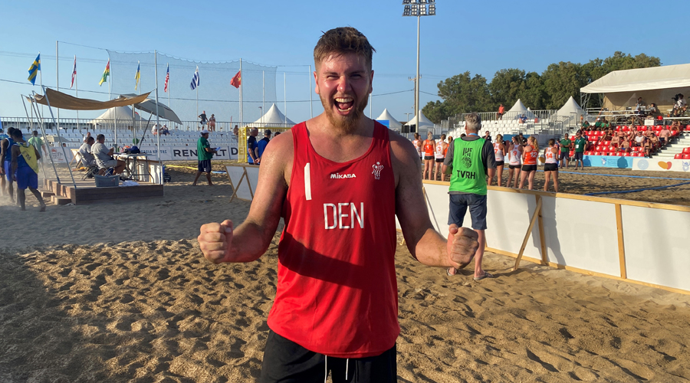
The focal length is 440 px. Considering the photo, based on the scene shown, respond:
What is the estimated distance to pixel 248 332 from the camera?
12.5 ft

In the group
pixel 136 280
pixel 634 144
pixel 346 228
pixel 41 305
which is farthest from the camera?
pixel 634 144

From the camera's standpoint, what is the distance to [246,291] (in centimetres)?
484

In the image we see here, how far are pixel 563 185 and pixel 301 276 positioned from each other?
14545 mm

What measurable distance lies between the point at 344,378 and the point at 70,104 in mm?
13022

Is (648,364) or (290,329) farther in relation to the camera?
(648,364)

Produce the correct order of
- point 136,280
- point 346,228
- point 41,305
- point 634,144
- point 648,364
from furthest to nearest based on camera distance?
1. point 634,144
2. point 136,280
3. point 41,305
4. point 648,364
5. point 346,228

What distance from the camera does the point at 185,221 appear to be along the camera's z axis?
28.0 feet

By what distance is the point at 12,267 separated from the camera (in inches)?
216

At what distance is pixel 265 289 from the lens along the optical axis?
16.1 feet

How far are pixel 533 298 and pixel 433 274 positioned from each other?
1.23 m

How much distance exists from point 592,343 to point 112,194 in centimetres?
1070

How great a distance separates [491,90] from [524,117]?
29710 millimetres

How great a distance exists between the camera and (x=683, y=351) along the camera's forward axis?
3516 mm

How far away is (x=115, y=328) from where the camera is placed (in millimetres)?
3803

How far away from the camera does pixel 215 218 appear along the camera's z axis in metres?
8.78

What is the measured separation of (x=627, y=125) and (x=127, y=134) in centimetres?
3209

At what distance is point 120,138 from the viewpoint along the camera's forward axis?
85.4 feet

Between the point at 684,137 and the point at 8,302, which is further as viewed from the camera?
the point at 684,137

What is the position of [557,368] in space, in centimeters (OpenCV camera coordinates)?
(155, 128, 323)

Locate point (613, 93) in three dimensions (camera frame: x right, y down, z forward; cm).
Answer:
(2288, -839, 3784)

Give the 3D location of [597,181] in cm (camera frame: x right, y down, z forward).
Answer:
(886, -36, 1559)

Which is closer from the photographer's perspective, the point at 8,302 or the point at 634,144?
the point at 8,302
